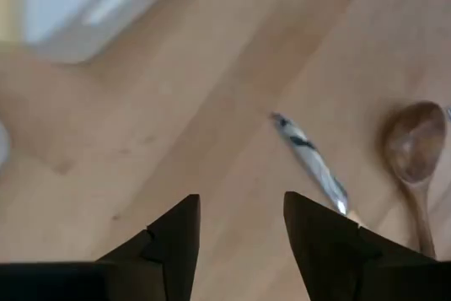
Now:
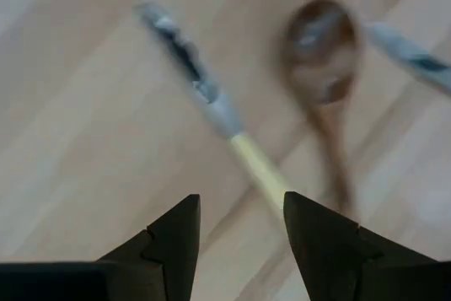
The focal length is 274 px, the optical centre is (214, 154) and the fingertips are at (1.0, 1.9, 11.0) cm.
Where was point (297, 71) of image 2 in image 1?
[393, 159]
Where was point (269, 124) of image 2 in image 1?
[369, 199]
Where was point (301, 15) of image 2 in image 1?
[401, 119]
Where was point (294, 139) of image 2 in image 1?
[387, 207]
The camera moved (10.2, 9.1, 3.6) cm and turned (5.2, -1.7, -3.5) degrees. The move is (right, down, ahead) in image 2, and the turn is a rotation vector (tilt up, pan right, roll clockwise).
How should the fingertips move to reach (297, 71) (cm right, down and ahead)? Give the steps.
In image 1: (393, 159)
Lens distortion: small
Without the rotation = (393, 159) rotated by (-5.2, 1.7, 3.5) degrees = (405, 196)
Parallax in y = 196 - 71 = 125 px
Pixels from centre = 196 - 154 = 42 px
Depth = (focal length * move down - pixels from centre * move ahead) / parallax = (274 * 9.1 - 42 * 3.6) / 125 = (2493.4 - 151.2) / 125 = 2342.2 / 125 = 18.7 cm
Right of the camera = (x - centre x) * depth / focal length = (297 - 214) * 18.7 / 274 = 5.7 cm
Down from the camera = (y - centre y) * depth / focal length = (71 - 154) * 18.7 / 274 = -5.7 cm
From the fingertips = (right, down, depth) - fingertips = (5.7, -5.7, 18.7) - (1.0, 1.9, 11.0) = (4.7, -7.6, 7.7) cm
If I closed now, would that point be between the fingertips? no
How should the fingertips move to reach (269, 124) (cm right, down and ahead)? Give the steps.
In image 1: (369, 199)
Lens distortion: small
Without the rotation = (369, 199) rotated by (-5.2, 1.7, 3.5) degrees = (379, 236)
Parallax in y = 236 - 124 = 112 px
Pixels from centre = 236 - 154 = 82 px
Depth = (focal length * move down - pixels from centre * move ahead) / parallax = (274 * 9.1 - 82 * 3.6) / 112 = (2493.4 - 295.2) / 112 = 2198.2 / 112 = 19.6 cm
Right of the camera = (x - centre x) * depth / focal length = (269 - 214) * 19.6 / 274 = 3.9 cm
Down from the camera = (y - centre y) * depth / focal length = (124 - 154) * 19.6 / 274 = -2.1 cm
From the fingertips = (right, down, depth) - fingertips = (3.9, -2.1, 19.6) - (1.0, 1.9, 11.0) = (2.9, -4.0, 8.6) cm
If I closed now, would that point be between the fingertips? no
